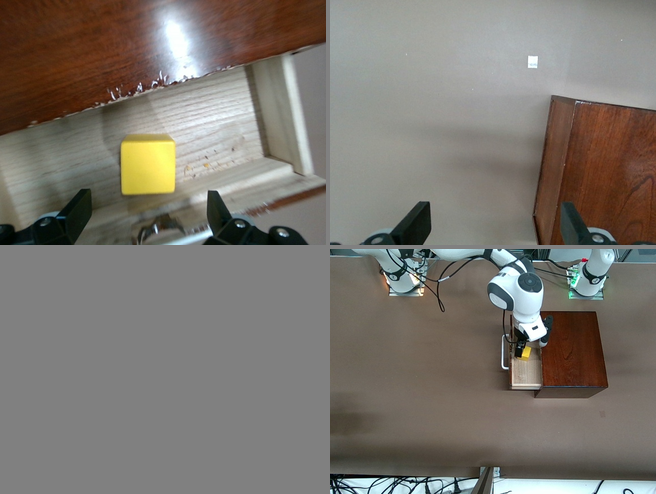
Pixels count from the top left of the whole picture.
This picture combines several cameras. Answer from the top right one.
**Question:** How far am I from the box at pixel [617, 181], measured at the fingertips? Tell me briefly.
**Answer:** Measured at the fingertips, my distance to the box at pixel [617, 181] is 302 mm.

